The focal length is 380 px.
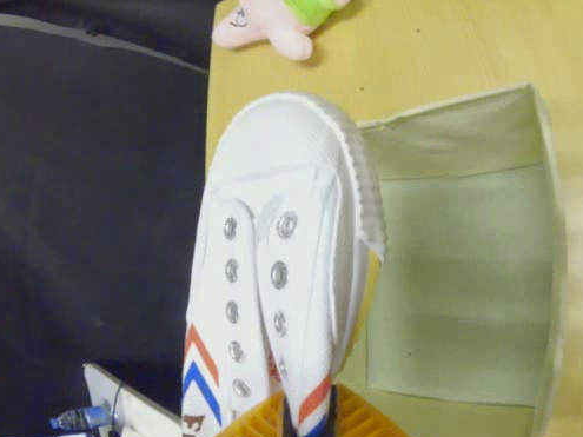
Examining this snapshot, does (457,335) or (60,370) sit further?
(60,370)

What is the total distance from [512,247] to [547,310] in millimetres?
73

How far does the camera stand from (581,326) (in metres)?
0.255

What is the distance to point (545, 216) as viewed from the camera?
279 mm

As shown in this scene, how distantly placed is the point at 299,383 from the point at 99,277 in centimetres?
90.0

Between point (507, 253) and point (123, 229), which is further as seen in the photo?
point (123, 229)

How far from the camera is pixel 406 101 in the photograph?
0.395m

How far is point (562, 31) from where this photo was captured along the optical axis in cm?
27.7

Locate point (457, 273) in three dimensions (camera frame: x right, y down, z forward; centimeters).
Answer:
(15.4, 5.7, 32.6)

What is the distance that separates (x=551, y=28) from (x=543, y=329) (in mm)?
359

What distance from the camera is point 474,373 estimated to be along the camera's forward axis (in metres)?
0.301

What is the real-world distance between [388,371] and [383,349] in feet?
0.095

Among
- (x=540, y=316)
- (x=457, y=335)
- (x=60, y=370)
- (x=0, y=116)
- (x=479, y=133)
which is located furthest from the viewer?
(x=60, y=370)

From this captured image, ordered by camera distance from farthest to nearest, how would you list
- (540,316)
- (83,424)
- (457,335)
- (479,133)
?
(83,424), (457,335), (540,316), (479,133)

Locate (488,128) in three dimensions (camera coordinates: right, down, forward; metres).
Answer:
(0.126, -0.068, 0.216)

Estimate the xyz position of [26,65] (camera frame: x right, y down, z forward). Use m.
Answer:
(-0.576, -0.394, 0.604)

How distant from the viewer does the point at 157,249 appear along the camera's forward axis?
962 mm

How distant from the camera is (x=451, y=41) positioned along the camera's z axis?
36.3 cm

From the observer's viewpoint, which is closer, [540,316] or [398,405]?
[540,316]

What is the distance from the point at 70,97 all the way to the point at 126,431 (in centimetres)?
91.2

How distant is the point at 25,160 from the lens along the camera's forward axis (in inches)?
26.43

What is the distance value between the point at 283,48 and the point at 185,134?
1.863 feet

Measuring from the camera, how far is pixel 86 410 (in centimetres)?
72.3
